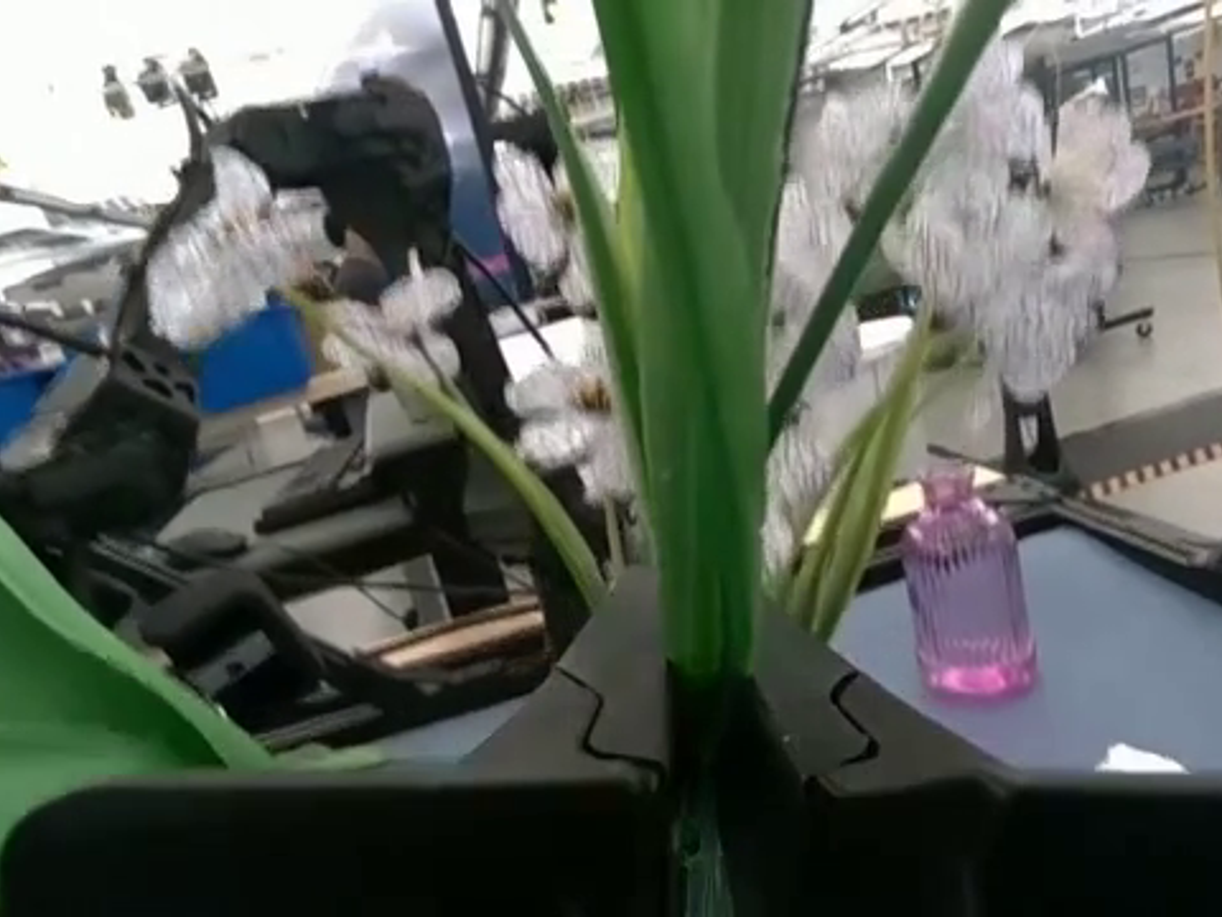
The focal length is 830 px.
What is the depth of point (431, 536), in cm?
94.8
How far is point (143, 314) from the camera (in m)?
0.360
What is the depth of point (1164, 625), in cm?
47.4
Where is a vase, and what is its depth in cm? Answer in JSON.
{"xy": [961, 548], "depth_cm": 44.3}
